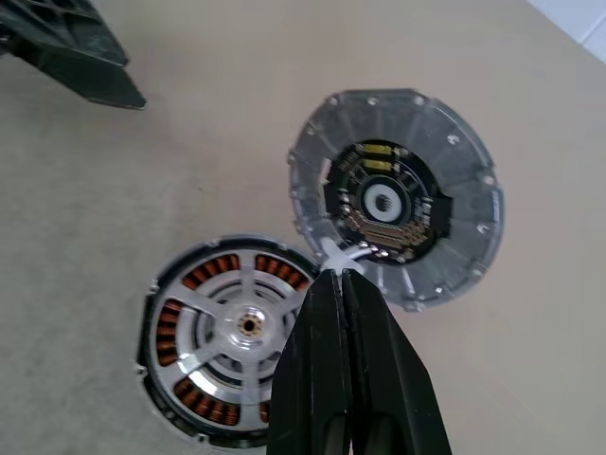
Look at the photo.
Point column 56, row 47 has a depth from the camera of 13 centimetres.
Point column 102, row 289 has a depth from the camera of 16 centimetres.
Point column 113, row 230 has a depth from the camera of 17 centimetres.
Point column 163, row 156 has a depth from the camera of 20 centimetres.
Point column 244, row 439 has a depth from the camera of 11 centimetres.
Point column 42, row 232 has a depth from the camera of 16 centimetres.
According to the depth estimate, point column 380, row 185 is 13 centimetres from the camera.
